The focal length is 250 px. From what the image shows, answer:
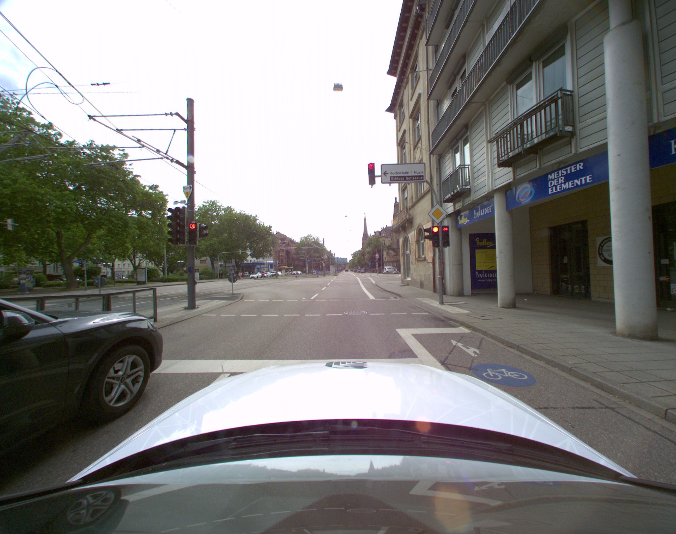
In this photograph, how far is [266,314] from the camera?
324 inches

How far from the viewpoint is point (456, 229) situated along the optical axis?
12.1 m

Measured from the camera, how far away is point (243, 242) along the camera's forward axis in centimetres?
6799

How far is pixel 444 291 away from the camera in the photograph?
41.5 ft

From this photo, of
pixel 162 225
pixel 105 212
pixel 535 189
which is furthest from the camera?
pixel 162 225

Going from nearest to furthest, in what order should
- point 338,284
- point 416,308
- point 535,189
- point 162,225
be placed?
point 535,189 < point 416,308 < point 338,284 < point 162,225

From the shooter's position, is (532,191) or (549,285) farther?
(549,285)

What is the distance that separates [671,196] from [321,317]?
10.2m

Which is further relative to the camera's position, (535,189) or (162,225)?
(162,225)

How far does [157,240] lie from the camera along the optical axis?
3792 cm

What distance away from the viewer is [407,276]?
21008 millimetres

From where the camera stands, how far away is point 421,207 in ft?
50.9

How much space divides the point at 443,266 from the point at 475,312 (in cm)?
524

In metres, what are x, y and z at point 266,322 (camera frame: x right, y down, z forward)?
(-2.14, 1.57, 7.07)

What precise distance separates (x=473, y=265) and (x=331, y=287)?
1140cm

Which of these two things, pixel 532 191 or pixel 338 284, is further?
pixel 338 284

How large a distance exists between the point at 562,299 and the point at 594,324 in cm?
451

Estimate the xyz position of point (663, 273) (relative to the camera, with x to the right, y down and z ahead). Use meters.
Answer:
(11.82, 0.28, 9.31)

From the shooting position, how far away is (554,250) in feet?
36.4

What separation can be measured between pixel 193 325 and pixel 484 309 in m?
8.67

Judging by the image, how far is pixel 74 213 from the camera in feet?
87.3

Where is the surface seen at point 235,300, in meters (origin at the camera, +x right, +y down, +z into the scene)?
(-5.19, 1.65, 12.23)

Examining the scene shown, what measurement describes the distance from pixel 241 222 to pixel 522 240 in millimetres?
66230
